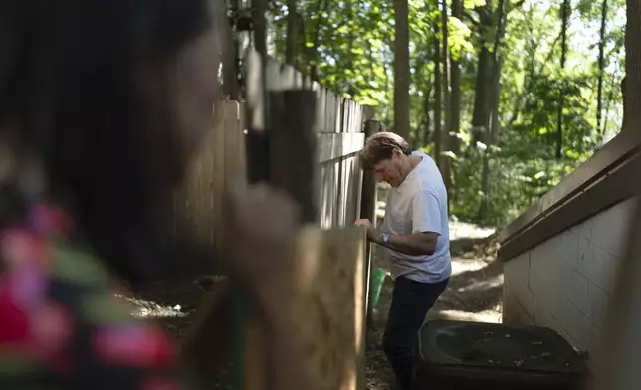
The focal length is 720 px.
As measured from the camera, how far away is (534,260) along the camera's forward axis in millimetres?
5230

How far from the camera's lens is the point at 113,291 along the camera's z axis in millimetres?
868

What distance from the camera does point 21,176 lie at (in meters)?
0.85

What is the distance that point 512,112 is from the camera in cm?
2753

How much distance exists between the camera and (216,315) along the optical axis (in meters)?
1.10

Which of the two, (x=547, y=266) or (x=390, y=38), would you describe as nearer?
(x=547, y=266)

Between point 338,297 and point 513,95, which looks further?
point 513,95

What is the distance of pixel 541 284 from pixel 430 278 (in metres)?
1.11

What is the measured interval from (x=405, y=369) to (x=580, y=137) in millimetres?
13847

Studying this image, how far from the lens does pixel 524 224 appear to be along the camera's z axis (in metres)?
5.47

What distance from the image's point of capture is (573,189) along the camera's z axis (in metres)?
4.14

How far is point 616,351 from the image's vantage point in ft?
2.07

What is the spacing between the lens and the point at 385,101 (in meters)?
18.5

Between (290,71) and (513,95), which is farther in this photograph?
(513,95)

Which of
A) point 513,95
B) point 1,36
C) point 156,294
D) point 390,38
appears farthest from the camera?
point 513,95

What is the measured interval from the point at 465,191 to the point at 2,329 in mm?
15429

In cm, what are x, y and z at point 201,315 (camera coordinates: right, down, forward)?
(-19, 20, 116)

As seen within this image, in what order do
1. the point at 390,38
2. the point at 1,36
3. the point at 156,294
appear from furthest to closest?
the point at 390,38 > the point at 156,294 > the point at 1,36

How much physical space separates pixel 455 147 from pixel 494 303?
370 inches

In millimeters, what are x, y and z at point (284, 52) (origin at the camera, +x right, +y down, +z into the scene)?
(-539, -2120, 10703)

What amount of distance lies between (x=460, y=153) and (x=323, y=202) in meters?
15.5

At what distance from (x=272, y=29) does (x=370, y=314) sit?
606 centimetres

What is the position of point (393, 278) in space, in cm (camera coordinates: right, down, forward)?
(45, 51, 445)
